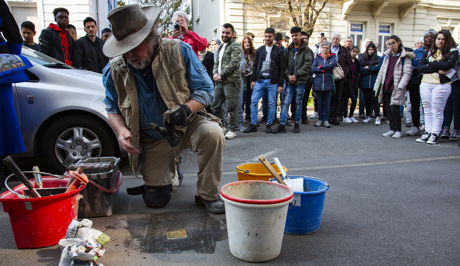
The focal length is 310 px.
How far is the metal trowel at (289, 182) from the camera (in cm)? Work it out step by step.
Edges: (273, 159), (303, 183)
Actual size parallel to the image plane ≈ 32.2 cm
Size in pixels = √((303 − 273)² + (183 − 159)²) = 38 px
Distance = focal length × actual size ÷ size in pixels = 310 × 32.2 ÷ 38 = 262.7 cm
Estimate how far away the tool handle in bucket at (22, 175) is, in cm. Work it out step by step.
Edges: (5, 157), (40, 197)
Actual size parallel to the image plane ≈ 37.8 cm
Size in pixels = √((40 − 5)² + (197 − 157)²) = 53 px
Distance = focal length × actual size ÷ size in pixels = 310 × 37.8 ÷ 53 = 221.1 cm
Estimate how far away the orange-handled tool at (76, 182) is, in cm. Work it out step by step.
Edges: (65, 192), (86, 176)
Actual size parallel to the image plane ≈ 20.9 cm
Size in pixels = √((86 − 65)² + (192 − 176)²) = 26 px
Distance = focal length × actual size ÷ size in pixels = 310 × 20.9 ÷ 26 = 249.2 cm
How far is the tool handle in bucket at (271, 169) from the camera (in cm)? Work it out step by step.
Edges: (260, 155), (284, 185)
Actual size parallel to the image plane ≈ 30.4 cm
Size in pixels = √((284 − 260)² + (185 − 155)²) = 38 px
Distance = focal length × actual size ÷ size in pixels = 310 × 30.4 ÷ 38 = 248.0 cm
